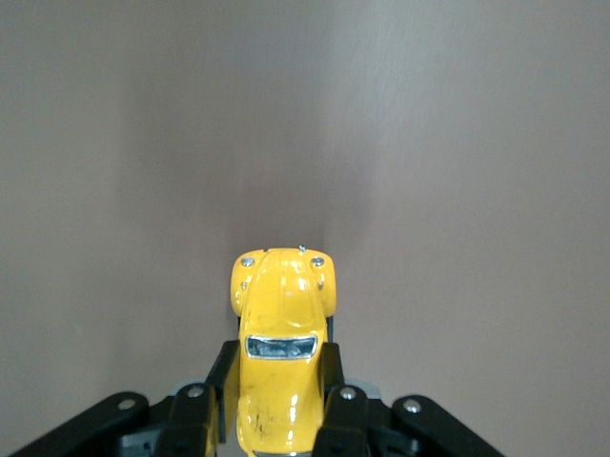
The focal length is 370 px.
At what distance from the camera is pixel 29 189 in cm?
20.4

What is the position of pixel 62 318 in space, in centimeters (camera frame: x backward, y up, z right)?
(-20.7, -5.0, -13.9)

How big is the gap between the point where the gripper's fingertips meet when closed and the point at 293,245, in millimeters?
67

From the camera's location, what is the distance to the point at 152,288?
0.680ft

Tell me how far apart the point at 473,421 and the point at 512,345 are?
50 mm

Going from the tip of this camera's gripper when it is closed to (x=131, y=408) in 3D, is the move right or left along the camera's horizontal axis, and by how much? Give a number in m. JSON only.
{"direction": "left", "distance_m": 0.041}

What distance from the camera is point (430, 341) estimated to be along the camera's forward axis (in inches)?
8.30

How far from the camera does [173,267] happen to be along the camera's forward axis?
0.207 m

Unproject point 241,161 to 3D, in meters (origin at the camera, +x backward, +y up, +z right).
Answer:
(-0.204, 0.038, -0.036)

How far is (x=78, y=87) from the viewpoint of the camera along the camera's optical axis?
0.660ft

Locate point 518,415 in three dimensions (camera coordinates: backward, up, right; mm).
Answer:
(-213, -109, 124)

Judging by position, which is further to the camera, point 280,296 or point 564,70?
point 564,70

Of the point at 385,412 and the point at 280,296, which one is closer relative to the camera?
the point at 385,412

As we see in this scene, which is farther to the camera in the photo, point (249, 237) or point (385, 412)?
point (249, 237)

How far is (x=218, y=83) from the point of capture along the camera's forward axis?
0.202 metres

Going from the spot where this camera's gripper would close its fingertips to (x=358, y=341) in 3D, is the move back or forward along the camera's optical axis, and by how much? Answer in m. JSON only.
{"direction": "forward", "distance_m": 0.046}

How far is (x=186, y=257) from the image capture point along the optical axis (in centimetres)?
20.7

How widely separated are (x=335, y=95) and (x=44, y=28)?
163 mm

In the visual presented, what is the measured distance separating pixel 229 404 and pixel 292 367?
2.6 cm

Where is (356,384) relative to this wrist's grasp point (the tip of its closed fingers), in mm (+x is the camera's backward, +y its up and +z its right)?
(-14, -15, 35)

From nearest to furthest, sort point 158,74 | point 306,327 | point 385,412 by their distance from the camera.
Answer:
point 385,412, point 306,327, point 158,74

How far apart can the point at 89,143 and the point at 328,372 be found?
0.581ft

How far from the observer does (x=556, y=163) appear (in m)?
0.207

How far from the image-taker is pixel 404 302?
8.24 inches

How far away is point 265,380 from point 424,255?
11.5cm

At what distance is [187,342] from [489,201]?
0.619ft

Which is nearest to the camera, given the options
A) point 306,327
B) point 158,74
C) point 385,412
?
point 385,412
